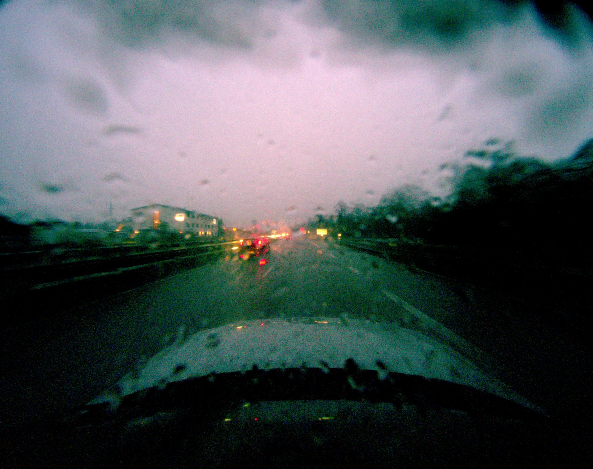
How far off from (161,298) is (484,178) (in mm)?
28751

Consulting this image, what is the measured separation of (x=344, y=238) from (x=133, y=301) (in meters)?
68.3

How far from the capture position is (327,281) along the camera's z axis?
23.7 feet

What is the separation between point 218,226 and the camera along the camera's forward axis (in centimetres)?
5517

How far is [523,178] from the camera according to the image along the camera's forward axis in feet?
61.4

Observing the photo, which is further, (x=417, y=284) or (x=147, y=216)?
(x=147, y=216)

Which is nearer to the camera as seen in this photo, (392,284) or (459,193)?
(392,284)

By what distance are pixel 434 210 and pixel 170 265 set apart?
2487cm

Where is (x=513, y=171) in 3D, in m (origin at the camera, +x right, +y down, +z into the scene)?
(17.83, -5.09, 18.61)

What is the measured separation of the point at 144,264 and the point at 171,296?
12.7 ft

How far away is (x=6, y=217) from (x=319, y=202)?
189 ft

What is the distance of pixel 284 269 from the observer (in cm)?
984

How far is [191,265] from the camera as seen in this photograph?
1142cm

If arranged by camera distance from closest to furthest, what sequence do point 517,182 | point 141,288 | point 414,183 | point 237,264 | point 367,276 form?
1. point 141,288
2. point 367,276
3. point 237,264
4. point 517,182
5. point 414,183

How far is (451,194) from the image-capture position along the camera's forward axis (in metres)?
25.4

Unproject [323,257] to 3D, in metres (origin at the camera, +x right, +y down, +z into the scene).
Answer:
(6.95, 7.15, 66.52)

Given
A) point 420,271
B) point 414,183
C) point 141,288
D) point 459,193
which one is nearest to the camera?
point 141,288

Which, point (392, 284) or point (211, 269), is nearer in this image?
point (392, 284)

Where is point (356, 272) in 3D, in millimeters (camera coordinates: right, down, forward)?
(2276, 1564, 9014)

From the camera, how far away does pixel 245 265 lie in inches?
491

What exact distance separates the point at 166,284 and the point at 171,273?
2992mm

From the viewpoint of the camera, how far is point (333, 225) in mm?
66683

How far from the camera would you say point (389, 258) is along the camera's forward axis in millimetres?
15040
